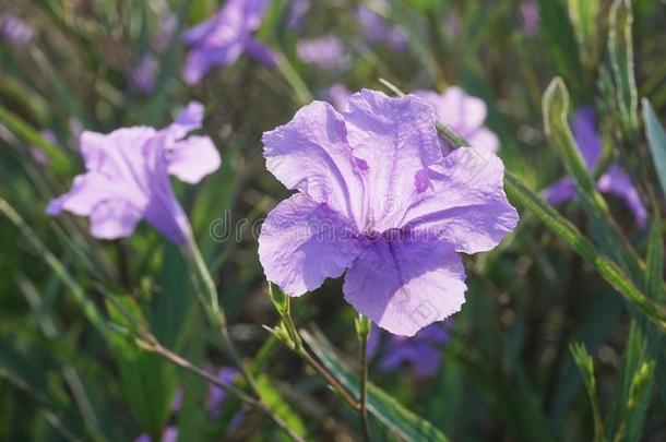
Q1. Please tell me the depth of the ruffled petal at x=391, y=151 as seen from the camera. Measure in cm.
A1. 24.4 centimeters, roughly.

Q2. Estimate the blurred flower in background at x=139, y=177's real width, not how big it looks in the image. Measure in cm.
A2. Close to 4.1 centimeters.

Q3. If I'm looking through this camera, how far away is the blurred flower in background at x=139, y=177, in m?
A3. The blurred flower in background at x=139, y=177 sits about 0.295 meters away.

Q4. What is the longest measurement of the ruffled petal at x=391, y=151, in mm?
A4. 25 millimeters or so.

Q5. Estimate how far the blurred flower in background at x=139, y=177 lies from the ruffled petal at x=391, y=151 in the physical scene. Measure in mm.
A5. Approximately 76 millimeters.

